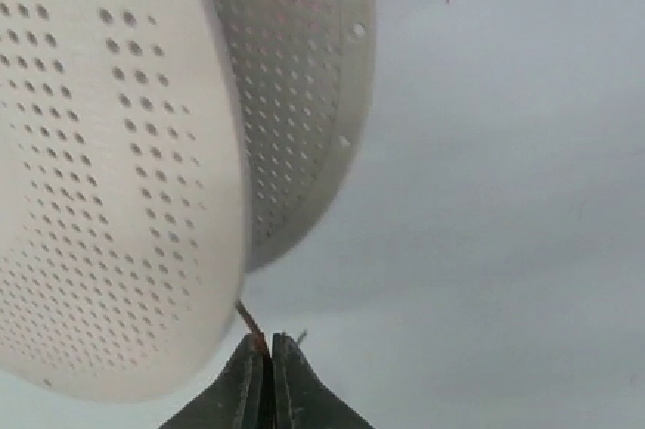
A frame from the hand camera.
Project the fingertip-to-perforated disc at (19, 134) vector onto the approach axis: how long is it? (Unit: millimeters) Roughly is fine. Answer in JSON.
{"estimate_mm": 12}
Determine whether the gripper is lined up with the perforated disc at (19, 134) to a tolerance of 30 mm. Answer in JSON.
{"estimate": false}
